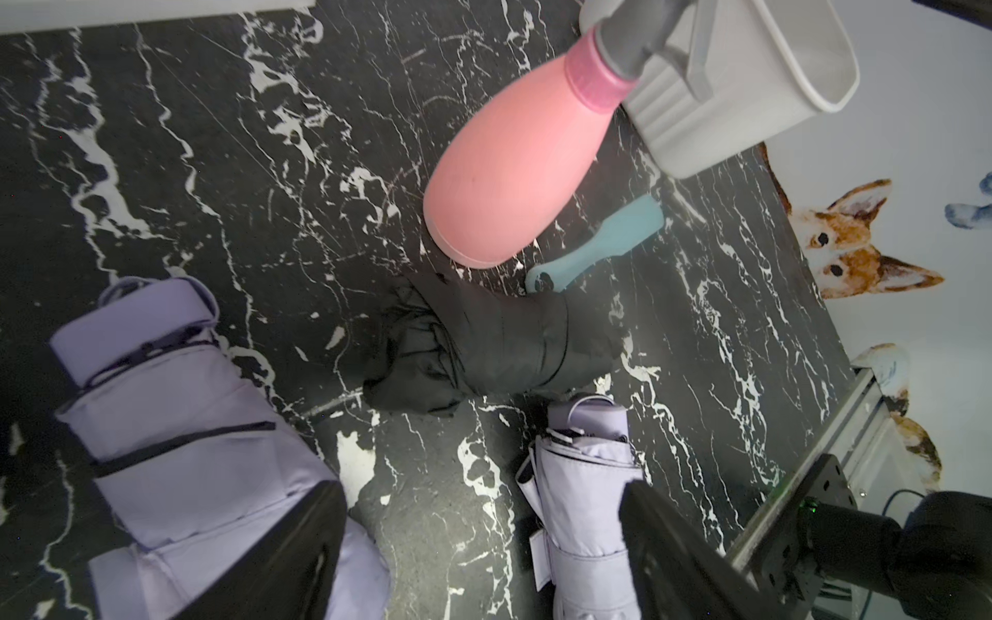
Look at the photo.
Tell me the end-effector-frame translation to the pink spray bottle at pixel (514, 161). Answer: right by 1.5 cm / up by 6.9 cm / forward by 12.3 cm
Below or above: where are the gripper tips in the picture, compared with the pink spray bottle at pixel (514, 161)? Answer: below
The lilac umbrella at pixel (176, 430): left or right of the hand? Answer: left
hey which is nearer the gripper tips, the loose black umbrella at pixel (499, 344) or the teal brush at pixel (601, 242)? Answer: the loose black umbrella
